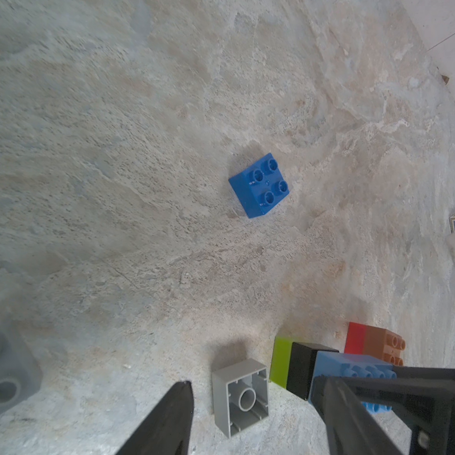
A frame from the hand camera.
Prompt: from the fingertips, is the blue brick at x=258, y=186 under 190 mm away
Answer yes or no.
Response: Yes.

